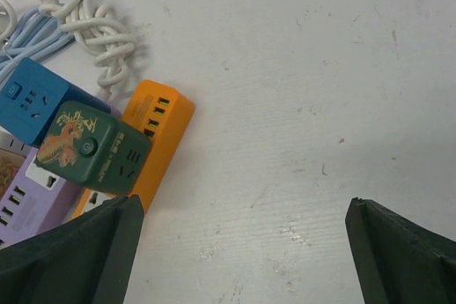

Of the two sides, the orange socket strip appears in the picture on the left.
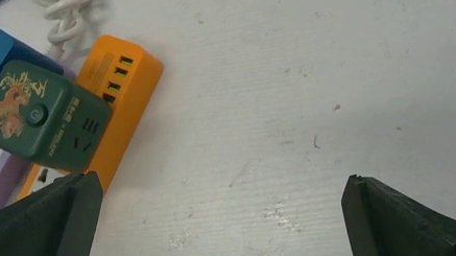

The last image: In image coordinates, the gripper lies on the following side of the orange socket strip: right.
